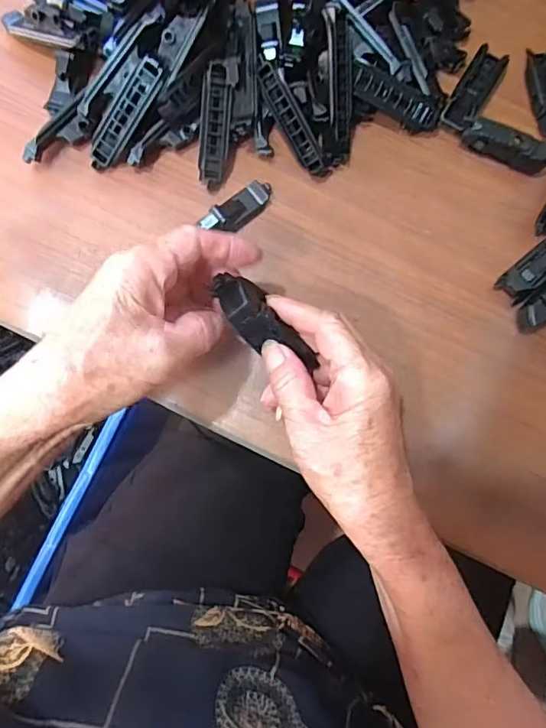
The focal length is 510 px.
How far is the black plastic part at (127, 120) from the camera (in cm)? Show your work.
Opposite edges: (156, 60), (94, 167)
True span ≈ 8.3 cm
Span in the image = √((156 - 94)² + (167 - 60)²) = 124 px
Depth = focal length × true span / span in the image = 510 × 8.3 / 124 = 34.1 cm
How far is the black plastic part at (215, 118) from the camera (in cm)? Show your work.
Opposite edges: (219, 60), (210, 192)
True span ≈ 8.9 cm
Span in the image = √((219 - 210)² + (192 - 60)²) = 132 px
Depth = focal length × true span / span in the image = 510 × 8.9 / 132 = 34.4 cm
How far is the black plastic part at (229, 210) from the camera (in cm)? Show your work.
Opposite edges: (202, 229), (270, 185)
True span ≈ 5.5 cm
Span in the image = √((270 - 202)² + (229 - 185)²) = 81 px
Depth = focal length × true span / span in the image = 510 × 5.5 / 81 = 34.6 cm
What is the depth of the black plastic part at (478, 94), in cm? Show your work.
Opposite edges: (495, 56), (451, 130)
True span ≈ 6.1 cm
Span in the image = √((495 - 451)² + (130 - 56)²) = 86 px
Depth = focal length × true span / span in the image = 510 × 6.1 / 86 = 36.2 cm
